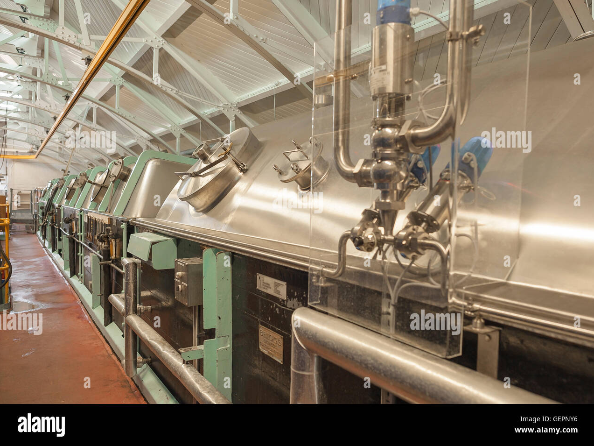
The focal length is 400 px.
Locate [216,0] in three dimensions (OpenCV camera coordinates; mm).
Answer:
(-846, -2348, 4213)

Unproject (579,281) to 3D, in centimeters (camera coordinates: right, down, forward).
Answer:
(57, 12, 80)

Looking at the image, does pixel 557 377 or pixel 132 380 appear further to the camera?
pixel 132 380

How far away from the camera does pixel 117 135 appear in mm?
10423

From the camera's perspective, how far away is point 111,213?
133 inches

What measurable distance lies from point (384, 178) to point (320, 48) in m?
0.45

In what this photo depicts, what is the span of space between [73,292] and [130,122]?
167 inches

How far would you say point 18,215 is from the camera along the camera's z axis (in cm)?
1504

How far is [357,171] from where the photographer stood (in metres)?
0.84

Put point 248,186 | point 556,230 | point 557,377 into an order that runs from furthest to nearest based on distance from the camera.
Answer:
point 248,186 > point 556,230 > point 557,377

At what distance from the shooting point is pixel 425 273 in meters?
0.73

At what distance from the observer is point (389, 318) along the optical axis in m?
0.80

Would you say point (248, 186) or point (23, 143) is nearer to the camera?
point (248, 186)

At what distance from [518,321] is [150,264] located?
196 centimetres

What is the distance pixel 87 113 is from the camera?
9.60 metres

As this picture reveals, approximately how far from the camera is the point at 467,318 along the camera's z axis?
721 mm

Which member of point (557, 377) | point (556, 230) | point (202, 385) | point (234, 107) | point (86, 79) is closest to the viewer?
point (557, 377)

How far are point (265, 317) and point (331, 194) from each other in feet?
1.65

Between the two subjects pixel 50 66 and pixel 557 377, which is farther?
pixel 50 66

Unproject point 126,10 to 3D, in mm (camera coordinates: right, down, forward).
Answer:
(-1045, -1301, 2453)

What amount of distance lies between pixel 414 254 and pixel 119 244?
8.79ft

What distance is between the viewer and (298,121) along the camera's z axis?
229 cm

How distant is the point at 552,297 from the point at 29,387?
2871mm
